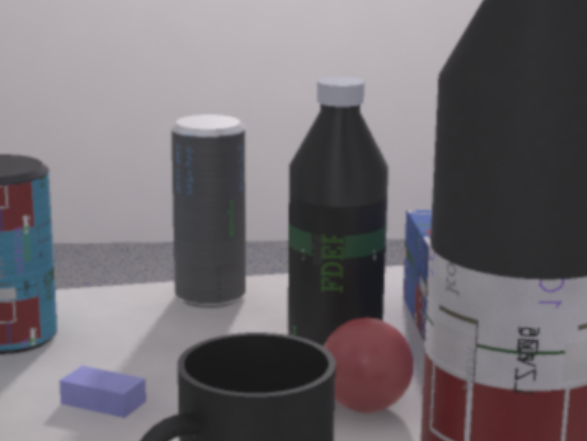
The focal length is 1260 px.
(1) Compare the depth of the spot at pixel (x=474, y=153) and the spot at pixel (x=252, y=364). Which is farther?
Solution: The spot at pixel (x=252, y=364), I'd say.
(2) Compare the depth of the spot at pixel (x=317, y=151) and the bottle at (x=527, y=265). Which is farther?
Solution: The spot at pixel (x=317, y=151), I'd say.
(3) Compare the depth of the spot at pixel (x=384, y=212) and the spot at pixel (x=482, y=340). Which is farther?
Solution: The spot at pixel (x=384, y=212), I'd say.
